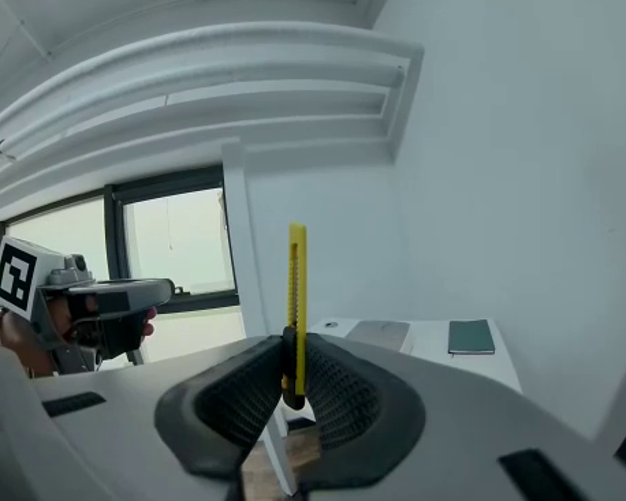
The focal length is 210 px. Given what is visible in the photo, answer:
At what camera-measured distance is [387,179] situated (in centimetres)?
120.3

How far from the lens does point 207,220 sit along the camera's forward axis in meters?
1.252

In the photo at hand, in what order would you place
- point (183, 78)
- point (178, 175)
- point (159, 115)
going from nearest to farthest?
point (183, 78) → point (159, 115) → point (178, 175)

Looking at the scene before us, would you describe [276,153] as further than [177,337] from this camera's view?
No

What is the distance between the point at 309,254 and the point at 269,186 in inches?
16.91

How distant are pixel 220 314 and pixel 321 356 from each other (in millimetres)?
1394

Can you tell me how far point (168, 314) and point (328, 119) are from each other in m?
1.666

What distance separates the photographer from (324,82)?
0.926 meters

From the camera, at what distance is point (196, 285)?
1255 mm

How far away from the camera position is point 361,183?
3.833 ft

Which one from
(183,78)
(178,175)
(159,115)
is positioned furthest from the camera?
(178,175)

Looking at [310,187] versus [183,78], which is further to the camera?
[310,187]

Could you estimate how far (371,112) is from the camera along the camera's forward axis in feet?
3.868

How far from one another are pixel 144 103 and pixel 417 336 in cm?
169.0

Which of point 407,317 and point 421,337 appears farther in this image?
point 407,317

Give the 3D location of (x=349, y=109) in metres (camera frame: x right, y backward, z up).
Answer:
(0.242, -1.133, 0.886)

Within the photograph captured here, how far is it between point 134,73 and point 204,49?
35.6 cm

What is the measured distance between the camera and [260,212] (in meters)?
1.057

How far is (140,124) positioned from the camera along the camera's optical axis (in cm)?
84.9

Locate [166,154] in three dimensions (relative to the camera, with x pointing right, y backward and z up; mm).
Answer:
(-817, -916, 524)

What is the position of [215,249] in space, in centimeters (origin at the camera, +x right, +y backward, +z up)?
(-64.3, -127.6, 0.2)

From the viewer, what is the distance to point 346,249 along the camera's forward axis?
114.9 cm

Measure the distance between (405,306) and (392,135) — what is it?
1061 mm
